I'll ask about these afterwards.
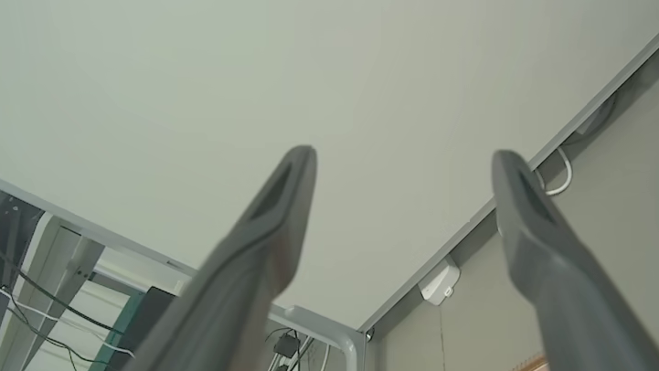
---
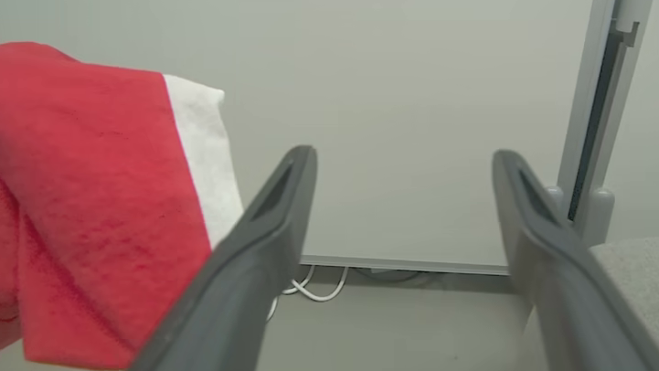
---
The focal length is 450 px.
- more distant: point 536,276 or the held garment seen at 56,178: The held garment seen at 56,178
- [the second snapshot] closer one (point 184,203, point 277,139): Point 184,203
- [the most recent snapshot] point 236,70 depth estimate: 66.4 cm
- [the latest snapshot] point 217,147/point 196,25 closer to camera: Point 217,147
